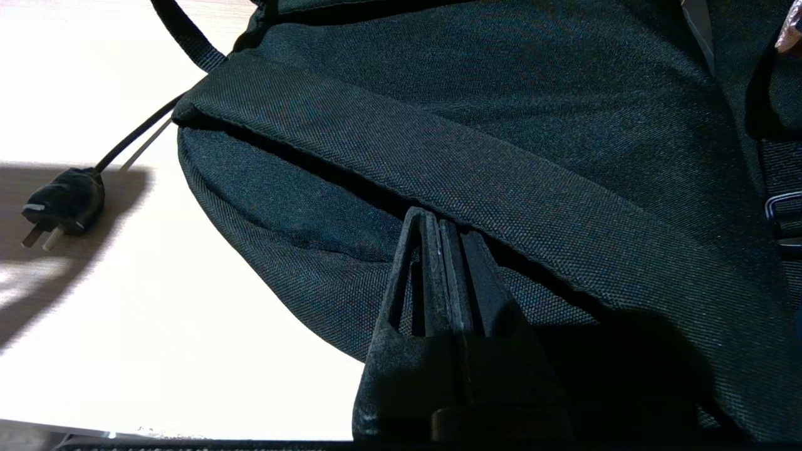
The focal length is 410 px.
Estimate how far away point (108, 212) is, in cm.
25.7
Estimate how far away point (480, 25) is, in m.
0.176
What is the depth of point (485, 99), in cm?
16.2
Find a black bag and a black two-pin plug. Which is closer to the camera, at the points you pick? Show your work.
Black bag: pixel (536, 118), depth ≈ 15.4 cm
Black two-pin plug: pixel (62, 208), depth ≈ 22.3 cm
Depths: 15.4 < 22.3
Closer: black bag
